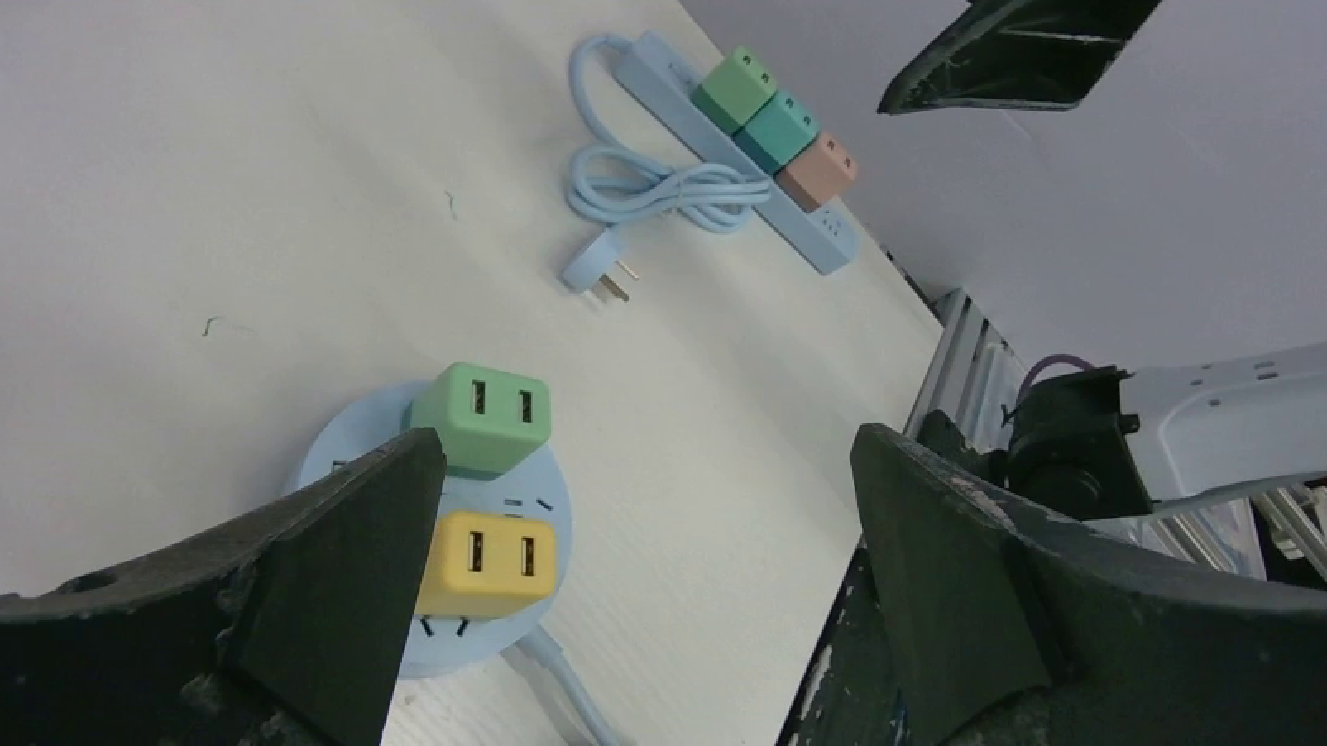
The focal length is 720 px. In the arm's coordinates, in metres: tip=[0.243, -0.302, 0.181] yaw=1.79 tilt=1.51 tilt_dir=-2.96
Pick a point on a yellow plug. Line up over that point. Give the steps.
Yellow plug: at (492, 563)
Going straight down, the gripper lands at: (466, 567)
Offset right in the image ≈ 0.008 m
Offset up in the image ≈ 0.003 m
Image right, in the arm's axes = (cos(yaw), sin(yaw)) = (cos(1.79), sin(1.79)) = (-0.217, 0.976)
Image up, in the arm's axes = (-sin(yaw), cos(yaw)) = (-0.976, -0.217)
Move = offset right × image right + offset up × image up = 0.008 × (-0.217, 0.976) + 0.003 × (-0.976, -0.217) = (-0.005, 0.007) m
Target = tip + move = (0.243, -0.302) + (-0.005, 0.007) = (0.238, -0.295) m
Length of the move = √((-0.005)² + 0.007²) = 0.009 m
Already lined up (within 0.02 m)? 0.009 < 0.02, so yes
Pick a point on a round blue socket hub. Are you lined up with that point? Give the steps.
Round blue socket hub: at (447, 642)
Going straight down, the gripper lands at: (466, 567)
Offset right in the image ≈ 0.013 m (measured parallel to the ground, though from here the point appears left of the landing spot)
Offset up in the image ≈ -0.011 m
Image right, in the arm's axes = (cos(yaw), sin(yaw)) = (cos(1.79), sin(1.79)) = (-0.217, 0.976)
Image up, in the arm's axes = (-sin(yaw), cos(yaw)) = (-0.976, -0.217)
Move = offset right × image right + offset up × image up = 0.013 × (-0.217, 0.976) + (-0.011) × (-0.976, -0.217) = (0.008, 0.015) m
Target = tip + move = (0.243, -0.302) + (0.008, 0.015) = (0.251, -0.287) m
Length of the move = √(0.008² + 0.015²) = 0.017 m
Lined up (within 0.02 m)? 0.017 < 0.02, so yes
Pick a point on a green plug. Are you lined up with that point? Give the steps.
Green plug: at (487, 407)
Going straight down, the gripper lands at: (466, 567)
Offset right in the image ≈ -0.002 m
Offset up in the image ≈ 0.054 m
Image right, in the arm's axes = (cos(yaw), sin(yaw)) = (cos(1.79), sin(1.79)) = (-0.217, 0.976)
Image up, in the arm's axes = (-sin(yaw), cos(yaw)) = (-0.976, -0.217)
Move = offset right × image right + offset up × image up = -0.002 × (-0.217, 0.976) + 0.054 × (-0.976, -0.217) = (-0.052, -0.014) m
Target = tip + move = (0.243, -0.302) + (-0.052, -0.014) = (0.191, -0.316) m
Length of the move = √((-0.052)² + (-0.014)²) = 0.054 m
Lined up (within 0.02 m)? 0.054 ≥ 0.02, so no
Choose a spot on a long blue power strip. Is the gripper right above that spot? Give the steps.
Long blue power strip: at (652, 71)
Going straight down, the gripper lands at: (466, 567)
Offset right in the image ≈ 0.094 m
Offset up in the image ≈ 0.379 m
Image right, in the arm's axes = (cos(yaw), sin(yaw)) = (cos(1.79), sin(1.79)) = (-0.217, 0.976)
Image up, in the arm's axes = (-sin(yaw), cos(yaw)) = (-0.976, -0.217)
Move = offset right × image right + offset up × image up = 0.094 × (-0.217, 0.976) + 0.379 × (-0.976, -0.217) = (-0.390, 0.010) m
Target = tip + move = (0.243, -0.302) + (-0.390, 0.010) = (-0.147, -0.292) m
Length of the move = √((-0.390)² + 0.010²) = 0.390 m
Lined up (within 0.02 m)? 0.390 ≥ 0.02, so no
